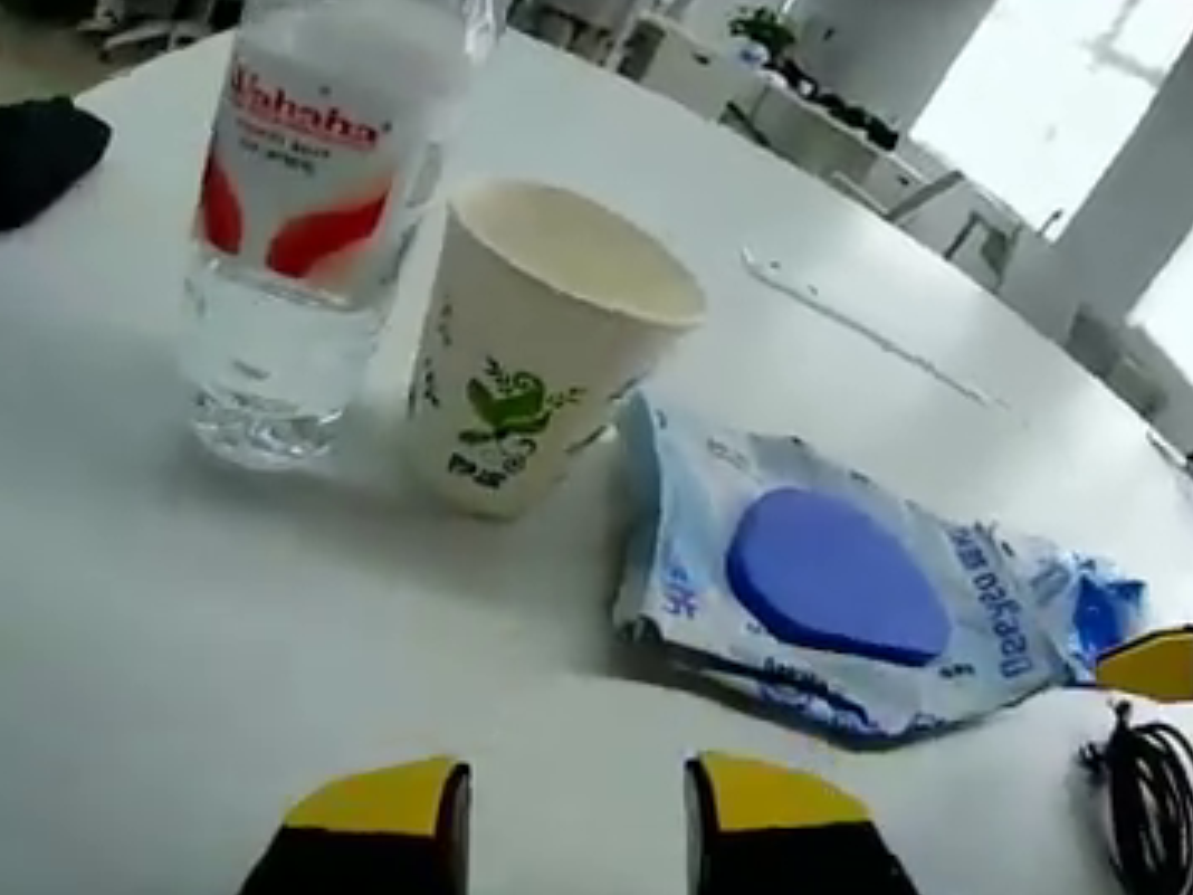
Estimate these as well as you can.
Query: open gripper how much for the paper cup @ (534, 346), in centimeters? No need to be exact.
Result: About 6 cm, judging by the image.
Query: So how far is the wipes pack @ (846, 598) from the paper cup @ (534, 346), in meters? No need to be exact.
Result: The distance is about 0.15 m.
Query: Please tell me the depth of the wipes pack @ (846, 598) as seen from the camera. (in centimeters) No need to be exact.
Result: Close to 24 cm.
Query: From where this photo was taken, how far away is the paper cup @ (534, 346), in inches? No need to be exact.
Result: The camera is 6 in from the paper cup @ (534, 346).
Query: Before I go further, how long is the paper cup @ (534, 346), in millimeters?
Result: around 94 mm
